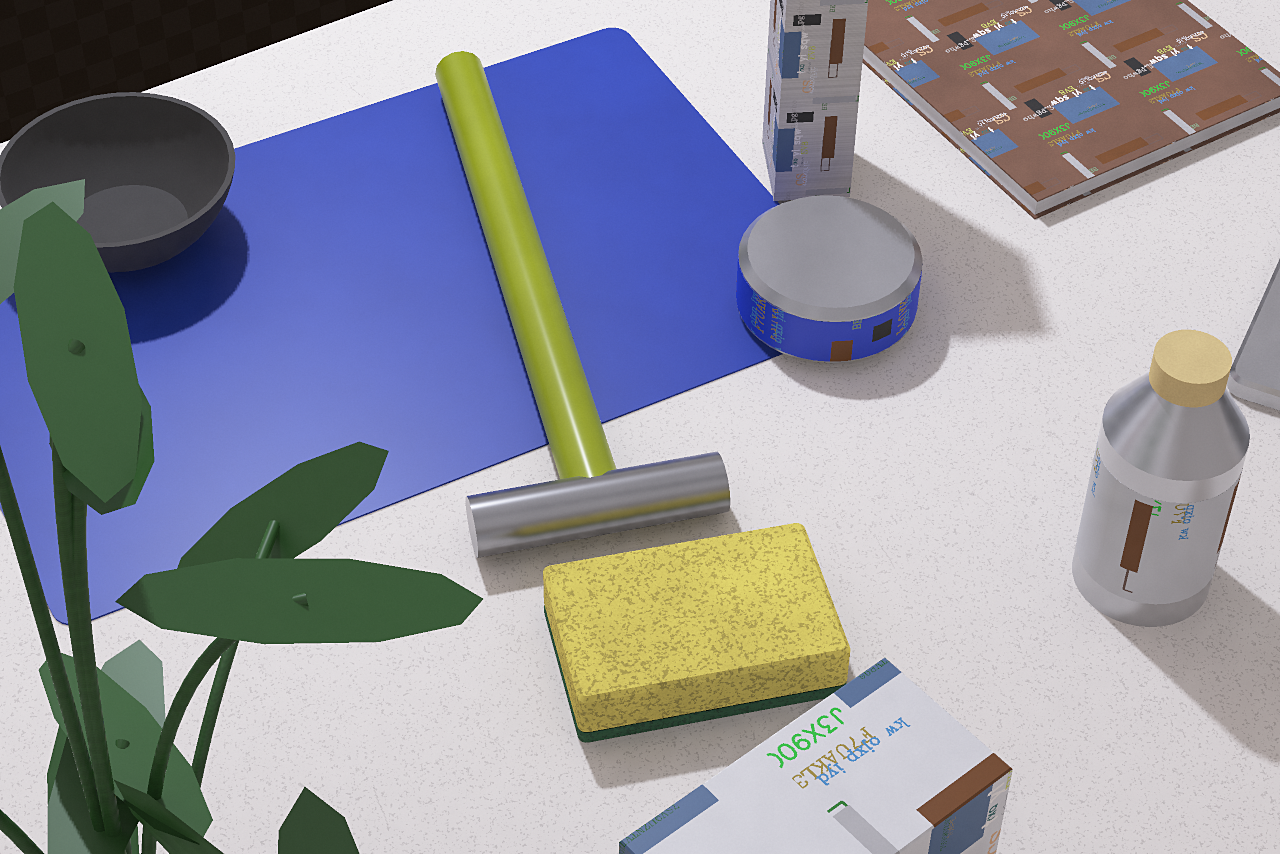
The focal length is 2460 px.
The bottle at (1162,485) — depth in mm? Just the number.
967
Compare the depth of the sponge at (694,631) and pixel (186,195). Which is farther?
pixel (186,195)
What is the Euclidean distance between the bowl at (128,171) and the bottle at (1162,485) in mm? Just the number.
537
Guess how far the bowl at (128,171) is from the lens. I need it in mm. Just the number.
1209
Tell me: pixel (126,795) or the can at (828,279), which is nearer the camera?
pixel (126,795)
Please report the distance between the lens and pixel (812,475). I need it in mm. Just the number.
1086
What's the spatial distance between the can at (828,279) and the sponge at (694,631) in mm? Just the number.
210
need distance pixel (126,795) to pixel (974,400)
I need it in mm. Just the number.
560
